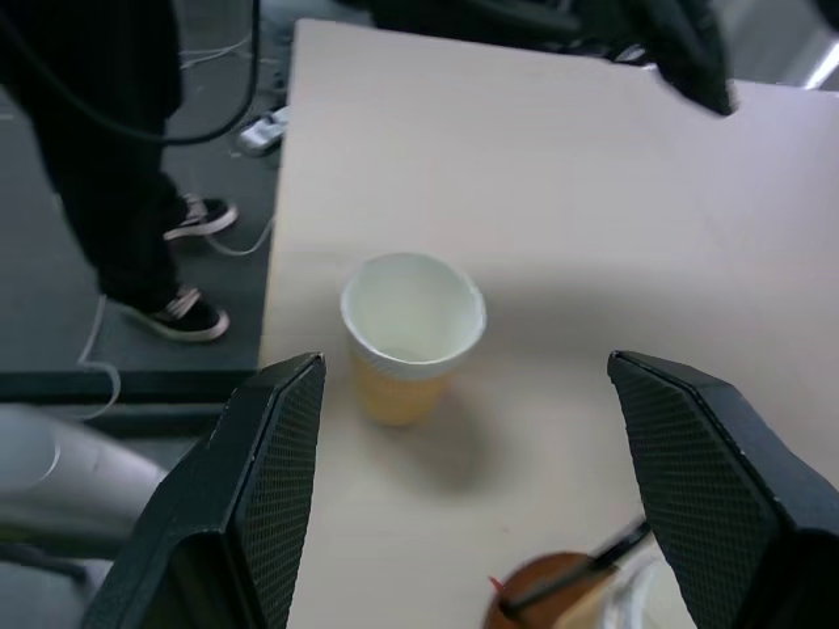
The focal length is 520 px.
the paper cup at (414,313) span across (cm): 7
